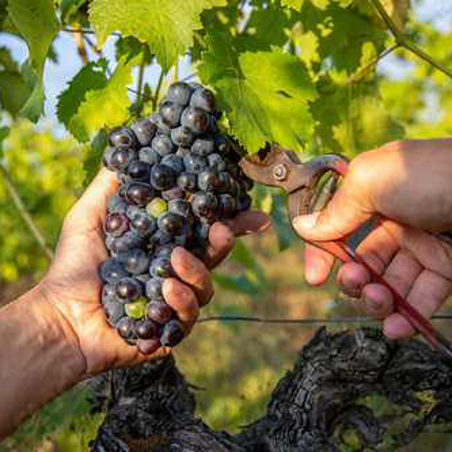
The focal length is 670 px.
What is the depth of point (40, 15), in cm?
43.2
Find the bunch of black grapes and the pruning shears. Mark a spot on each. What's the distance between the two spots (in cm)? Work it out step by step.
Bunch of black grapes: pixel (163, 209), depth ≈ 42.5 cm
Pruning shears: pixel (315, 201), depth ≈ 45.9 cm
Gap across the image ≈ 10.1 cm
Depth gap = 45.9 − 42.5 = 3.4 cm
Total distance = √(gap across the image² + depth gap²) = √(10.1² + 3.4²) = 10.7 cm
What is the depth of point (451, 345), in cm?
39.9
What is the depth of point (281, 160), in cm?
45.6
